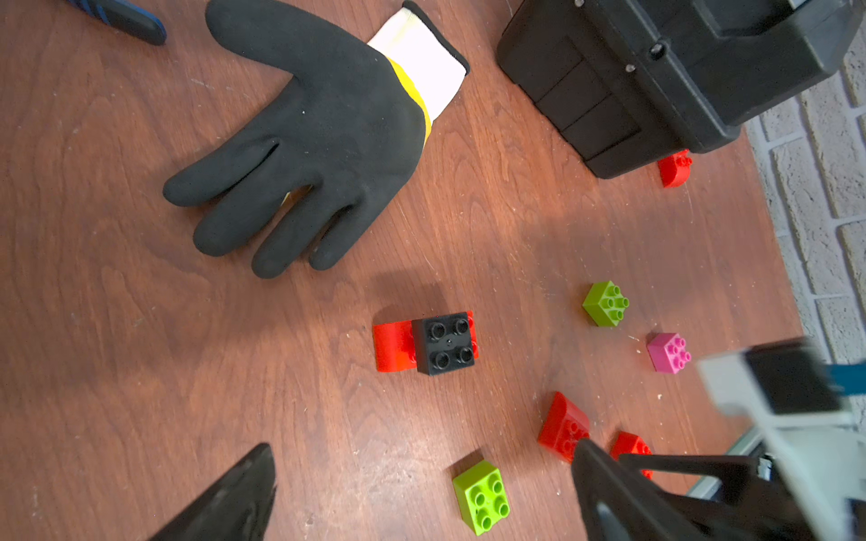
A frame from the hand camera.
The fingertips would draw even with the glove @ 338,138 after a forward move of 17.6 cm.
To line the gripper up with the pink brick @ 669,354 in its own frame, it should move 27.0 cm right and 13.4 cm down.
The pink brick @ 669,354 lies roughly 36.3 cm from the fingertips.
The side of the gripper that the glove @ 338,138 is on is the left.
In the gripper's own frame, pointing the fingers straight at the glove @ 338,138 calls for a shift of 6.3 cm left and 7.4 cm up.
